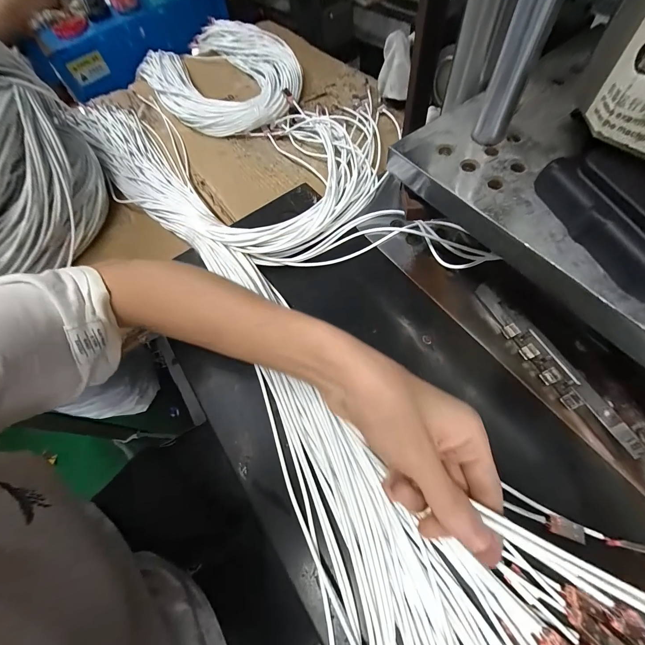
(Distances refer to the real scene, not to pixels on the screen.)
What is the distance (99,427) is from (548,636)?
0.689m

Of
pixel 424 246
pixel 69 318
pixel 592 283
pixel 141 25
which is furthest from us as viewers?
pixel 141 25

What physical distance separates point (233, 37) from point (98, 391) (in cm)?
114.1

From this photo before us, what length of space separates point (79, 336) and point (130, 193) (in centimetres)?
34.1

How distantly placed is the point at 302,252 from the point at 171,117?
48.4 cm

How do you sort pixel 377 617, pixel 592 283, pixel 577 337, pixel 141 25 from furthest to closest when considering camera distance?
pixel 141 25 → pixel 577 337 → pixel 377 617 → pixel 592 283

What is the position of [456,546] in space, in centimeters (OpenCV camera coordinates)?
(9.9, 16.6, 22.3)

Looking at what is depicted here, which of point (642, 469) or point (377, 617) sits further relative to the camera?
point (642, 469)

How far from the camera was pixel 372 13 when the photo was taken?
1894mm

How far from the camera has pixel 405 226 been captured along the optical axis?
36.6cm

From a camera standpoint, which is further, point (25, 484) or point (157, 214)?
point (157, 214)

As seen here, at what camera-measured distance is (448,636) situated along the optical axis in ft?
0.654

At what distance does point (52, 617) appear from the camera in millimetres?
197

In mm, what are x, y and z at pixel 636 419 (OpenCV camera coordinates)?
(261, 81, 253)

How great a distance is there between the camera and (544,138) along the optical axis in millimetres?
241

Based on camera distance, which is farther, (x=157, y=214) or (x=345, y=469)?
(x=157, y=214)

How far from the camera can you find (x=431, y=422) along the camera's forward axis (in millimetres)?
181

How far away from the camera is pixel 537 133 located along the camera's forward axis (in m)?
0.243

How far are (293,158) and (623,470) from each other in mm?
535

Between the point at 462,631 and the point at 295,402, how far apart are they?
0.643ft

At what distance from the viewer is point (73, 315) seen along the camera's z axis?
0.771 ft

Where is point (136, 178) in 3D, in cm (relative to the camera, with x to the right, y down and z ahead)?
(-29.6, -22.8, 47.9)

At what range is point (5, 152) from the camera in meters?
0.361
